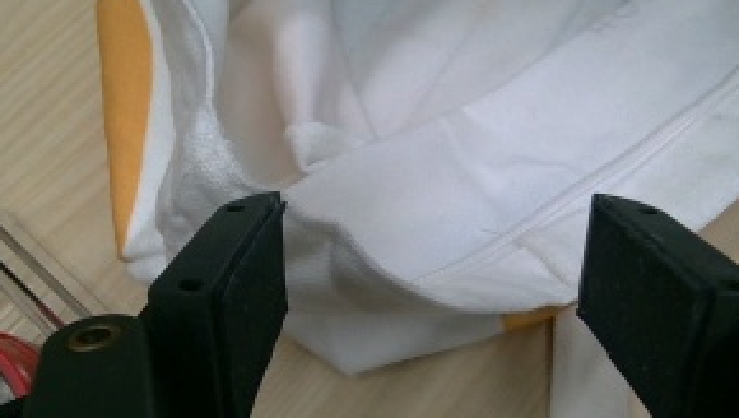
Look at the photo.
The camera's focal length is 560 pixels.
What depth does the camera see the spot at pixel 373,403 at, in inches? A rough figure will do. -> 7 inches
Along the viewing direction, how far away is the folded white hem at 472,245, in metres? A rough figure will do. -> 0.17 metres
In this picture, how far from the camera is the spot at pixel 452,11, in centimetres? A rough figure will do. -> 23 centimetres
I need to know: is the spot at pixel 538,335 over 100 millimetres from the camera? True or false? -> true
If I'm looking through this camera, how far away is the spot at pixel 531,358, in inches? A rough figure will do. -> 7 inches
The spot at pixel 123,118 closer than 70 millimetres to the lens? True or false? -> false
